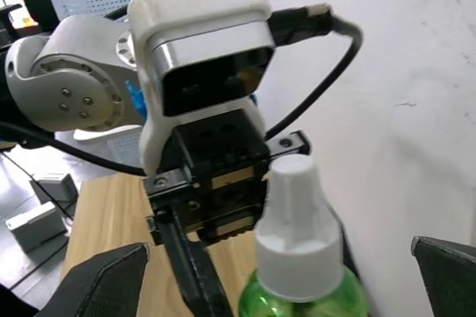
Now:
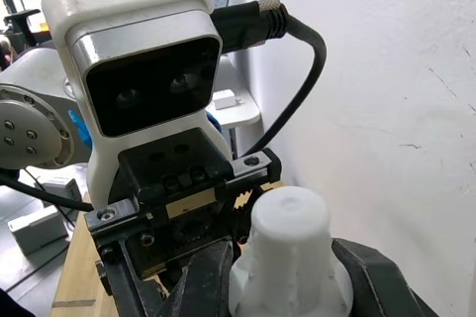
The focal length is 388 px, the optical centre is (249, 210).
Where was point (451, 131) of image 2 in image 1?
[446, 83]
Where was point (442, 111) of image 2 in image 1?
[436, 64]
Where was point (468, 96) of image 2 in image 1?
[461, 46]
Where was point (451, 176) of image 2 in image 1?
[448, 129]
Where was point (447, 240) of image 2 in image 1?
[446, 193]
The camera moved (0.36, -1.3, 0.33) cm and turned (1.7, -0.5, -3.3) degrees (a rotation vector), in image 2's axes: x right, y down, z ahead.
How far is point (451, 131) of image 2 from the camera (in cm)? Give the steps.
Match in image 1: (446, 83)
Lens distortion: small
Without the rotation = (446, 83) rotated by (-1.7, 0.5, 3.3) degrees = (455, 107)
Parallax in y = 107 − 131 = -24 px
Pixels from centre = 107 − 210 = -103 px
Depth = (focal length × move down − pixels from centre × move ahead) ÷ parallax = (388 × (-1.3) − (-103) × 0.33) ÷ (-24) = (-504.4 − (-33.99)) ÷ (-24) = -470.41 ÷ (-24) = 19.6 cm
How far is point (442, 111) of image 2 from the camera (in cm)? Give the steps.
Match in image 1: (436, 64)
Lens distortion: small
Without the rotation = (436, 64) rotated by (-1.7, 0.5, 3.3) degrees = (446, 87)
Parallax in y = 87 − 111 = -24 px
Pixels from centre = 87 − 210 = -123 px
Depth = (focal length × move down − pixels from centre × move ahead) ÷ parallax = (388 × (-1.3) − (-123) × 0.33) ÷ (-24) = (-504.4 − (-40.59)) ÷ (-24) = -463.81 ÷ (-24) = 19.3 cm
